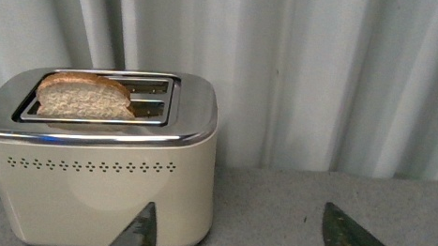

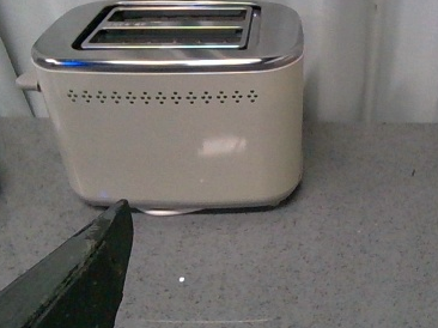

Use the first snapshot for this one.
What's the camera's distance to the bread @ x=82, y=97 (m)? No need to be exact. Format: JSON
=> {"answer_m": 0.37}
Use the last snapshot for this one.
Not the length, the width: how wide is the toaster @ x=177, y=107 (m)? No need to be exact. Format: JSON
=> {"answer_m": 0.23}
